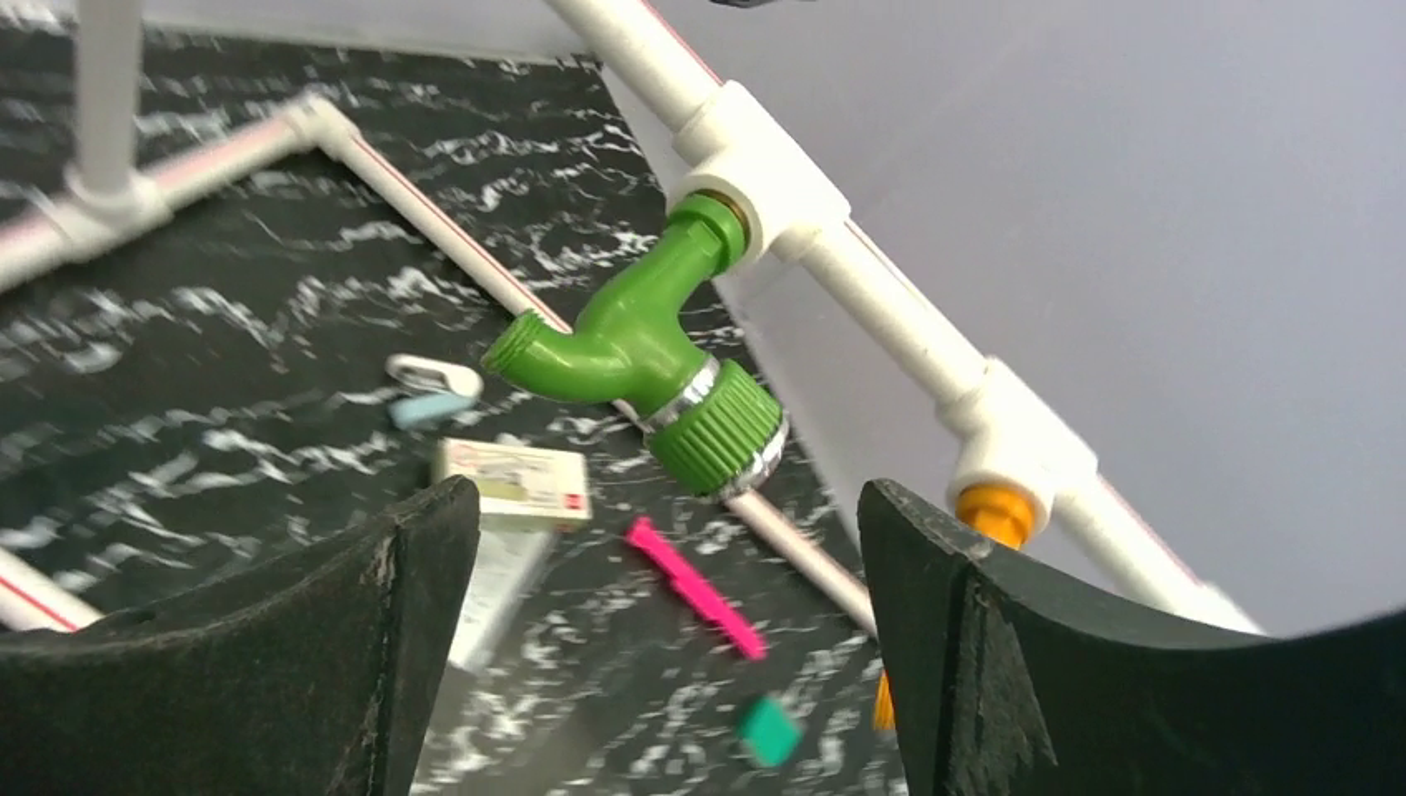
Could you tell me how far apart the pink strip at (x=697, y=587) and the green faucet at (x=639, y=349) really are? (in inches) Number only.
17.9
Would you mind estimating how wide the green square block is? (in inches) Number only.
2.0
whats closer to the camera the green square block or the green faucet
green faucet
